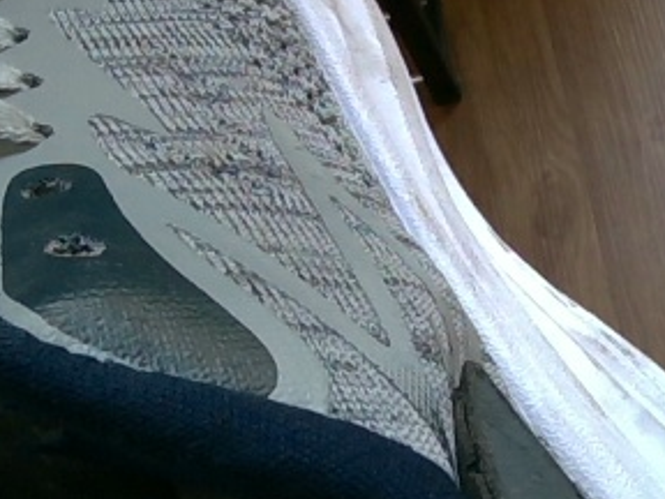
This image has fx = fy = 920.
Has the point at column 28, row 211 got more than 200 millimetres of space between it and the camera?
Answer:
no
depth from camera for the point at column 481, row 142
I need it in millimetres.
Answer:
636
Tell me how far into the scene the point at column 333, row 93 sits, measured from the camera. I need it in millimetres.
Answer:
134
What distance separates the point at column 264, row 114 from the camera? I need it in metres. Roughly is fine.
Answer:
0.12
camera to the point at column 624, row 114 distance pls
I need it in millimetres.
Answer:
608
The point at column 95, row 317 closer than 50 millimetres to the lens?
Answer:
no
